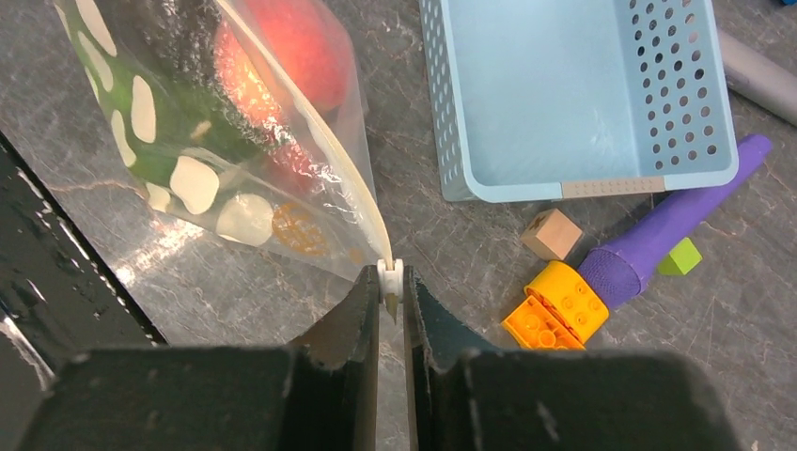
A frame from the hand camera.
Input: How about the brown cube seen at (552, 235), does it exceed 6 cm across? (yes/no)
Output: no
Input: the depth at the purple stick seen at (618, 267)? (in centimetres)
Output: 30.8 cm
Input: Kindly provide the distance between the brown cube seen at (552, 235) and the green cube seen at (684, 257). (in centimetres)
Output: 12.5 cm
